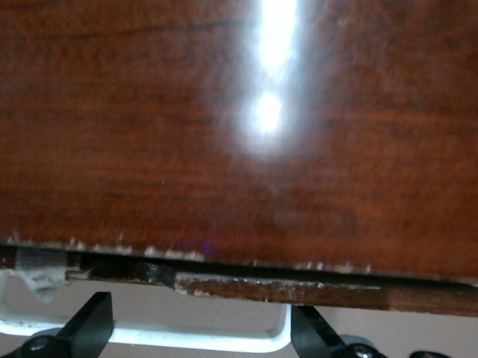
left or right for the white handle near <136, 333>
Left.

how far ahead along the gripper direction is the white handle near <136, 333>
~6.7 cm.

